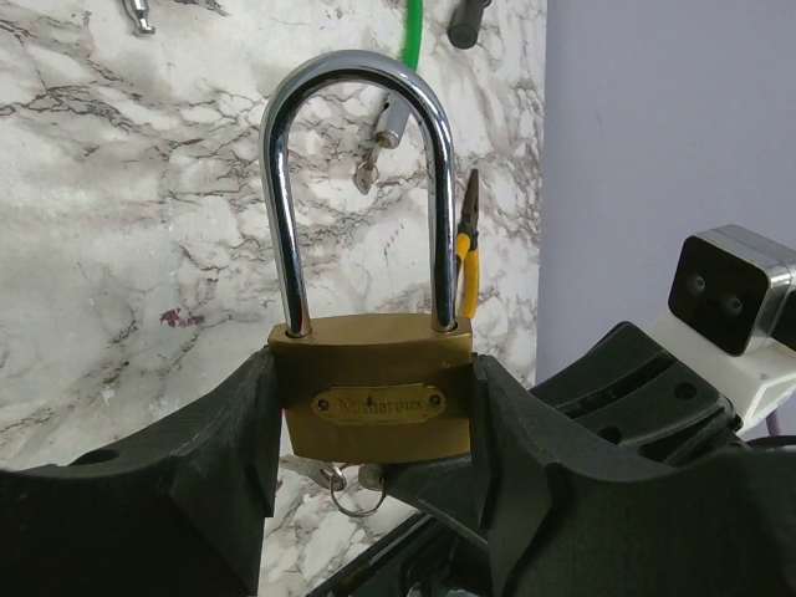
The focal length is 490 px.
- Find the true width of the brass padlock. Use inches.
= 1.8
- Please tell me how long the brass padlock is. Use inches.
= 4.3
